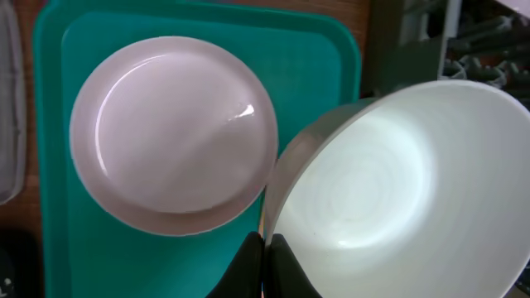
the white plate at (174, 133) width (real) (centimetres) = 18.6
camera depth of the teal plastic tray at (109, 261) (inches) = 10.7
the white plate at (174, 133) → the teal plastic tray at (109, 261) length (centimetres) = 14.8
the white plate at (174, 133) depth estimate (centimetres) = 26.4
